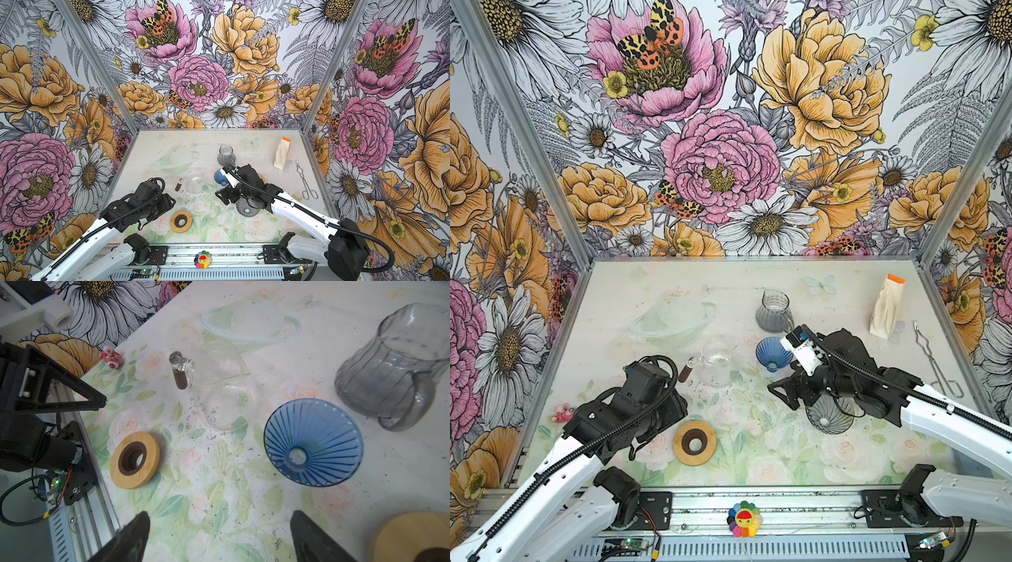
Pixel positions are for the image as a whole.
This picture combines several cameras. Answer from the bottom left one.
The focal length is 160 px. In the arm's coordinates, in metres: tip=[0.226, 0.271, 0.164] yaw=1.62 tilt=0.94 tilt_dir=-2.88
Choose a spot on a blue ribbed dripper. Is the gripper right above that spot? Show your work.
Blue ribbed dripper: pixel (314, 442)
Spot straight below the gripper: (248, 513)
Gap right in the picture ≈ 0.099 m
Gap up in the picture ≈ 0.081 m
Picture right, in the arm's axes = (cos(yaw), sin(yaw)) = (cos(1.62), sin(1.62)) = (-0.049, 0.999)
Picture up, in the arm's axes = (-sin(yaw), cos(yaw)) = (-0.999, -0.049)
Move = gap right × picture right + gap up × picture up = 0.099 × (-0.049, 0.999) + 0.081 × (-0.999, -0.049) = (-0.086, 0.095) m
New position = tip + move = (0.226, 0.271) + (-0.086, 0.095) = (0.140, 0.366) m
Length of the move = √((-0.086)² + 0.095²) = 0.128 m
Lined up (within 0.02 m)? 0.128 ≥ 0.02, so no
